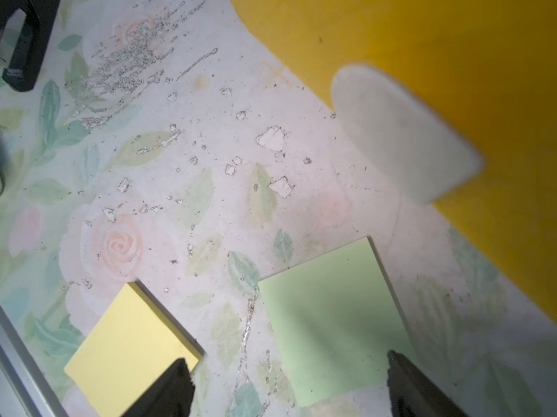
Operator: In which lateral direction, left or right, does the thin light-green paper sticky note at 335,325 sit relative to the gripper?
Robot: Right.
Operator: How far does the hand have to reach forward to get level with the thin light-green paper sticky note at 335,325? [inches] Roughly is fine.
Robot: 2 in.
